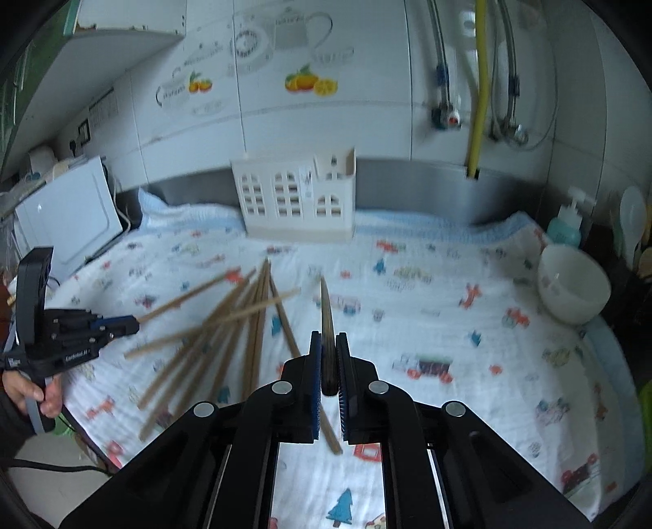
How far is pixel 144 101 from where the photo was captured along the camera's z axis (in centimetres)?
38.5

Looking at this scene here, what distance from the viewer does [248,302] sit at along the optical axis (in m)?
0.29

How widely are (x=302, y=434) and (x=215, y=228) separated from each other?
1.605 feet

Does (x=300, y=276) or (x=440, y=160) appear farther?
(x=440, y=160)

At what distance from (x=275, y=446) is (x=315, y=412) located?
17 millimetres

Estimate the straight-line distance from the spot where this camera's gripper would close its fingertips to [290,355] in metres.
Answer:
0.12

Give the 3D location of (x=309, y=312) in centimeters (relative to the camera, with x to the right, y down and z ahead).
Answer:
(-1.7, 4.0, 27.7)

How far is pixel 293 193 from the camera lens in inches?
13.97

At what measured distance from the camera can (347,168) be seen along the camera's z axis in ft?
1.20

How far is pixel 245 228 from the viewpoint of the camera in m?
0.46

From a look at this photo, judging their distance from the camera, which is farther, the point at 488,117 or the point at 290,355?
the point at 488,117

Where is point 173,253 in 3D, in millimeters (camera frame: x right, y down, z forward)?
(-285, -45, 412)

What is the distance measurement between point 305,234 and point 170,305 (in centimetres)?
23.1

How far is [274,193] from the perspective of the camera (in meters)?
0.36

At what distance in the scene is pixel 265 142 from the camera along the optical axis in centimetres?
44.3

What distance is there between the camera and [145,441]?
14.7 centimetres

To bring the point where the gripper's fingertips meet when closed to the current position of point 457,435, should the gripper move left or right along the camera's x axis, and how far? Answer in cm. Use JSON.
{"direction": "right", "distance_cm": 3.6}

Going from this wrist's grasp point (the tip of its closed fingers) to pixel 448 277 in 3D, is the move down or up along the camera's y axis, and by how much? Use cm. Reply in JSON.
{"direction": "up", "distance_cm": 3.5}

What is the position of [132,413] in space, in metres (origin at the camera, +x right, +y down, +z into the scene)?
(-0.194, 0.137, 0.168)

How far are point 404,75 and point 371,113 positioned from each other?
0.10 m

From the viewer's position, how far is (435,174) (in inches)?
15.73

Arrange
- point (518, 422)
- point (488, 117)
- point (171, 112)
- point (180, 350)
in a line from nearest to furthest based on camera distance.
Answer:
point (518, 422) < point (180, 350) < point (488, 117) < point (171, 112)

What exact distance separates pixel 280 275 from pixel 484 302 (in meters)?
0.27

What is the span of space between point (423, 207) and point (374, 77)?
0.867 feet

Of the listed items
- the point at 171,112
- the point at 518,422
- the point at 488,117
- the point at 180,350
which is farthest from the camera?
the point at 171,112

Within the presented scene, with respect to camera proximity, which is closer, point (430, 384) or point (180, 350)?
point (430, 384)

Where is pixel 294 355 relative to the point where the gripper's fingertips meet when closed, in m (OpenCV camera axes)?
(-0.030, 0.039, 0.102)
